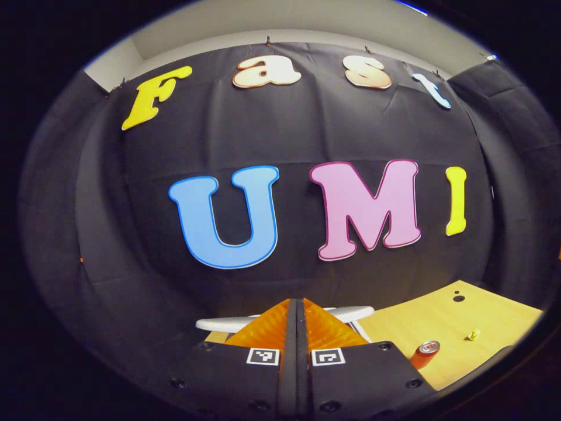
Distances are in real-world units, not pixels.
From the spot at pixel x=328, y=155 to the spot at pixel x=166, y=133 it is 52.6 cm.
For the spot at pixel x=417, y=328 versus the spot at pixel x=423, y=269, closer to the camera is the spot at pixel x=417, y=328.
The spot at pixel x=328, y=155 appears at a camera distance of 49.6 cm.
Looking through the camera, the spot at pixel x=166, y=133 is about 48.4 cm away.
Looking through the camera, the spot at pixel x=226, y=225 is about 51.3 cm away.
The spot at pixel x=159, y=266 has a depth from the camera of 53.3 cm.
